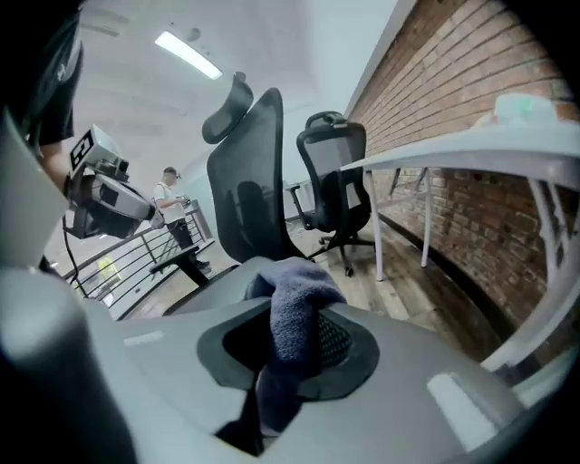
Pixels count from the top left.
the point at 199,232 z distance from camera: 334.8 centimeters
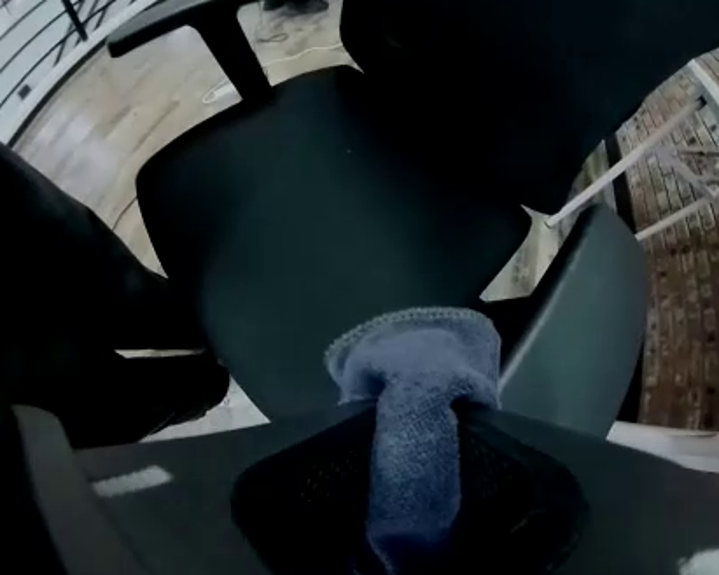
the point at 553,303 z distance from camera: 11.7 centimeters
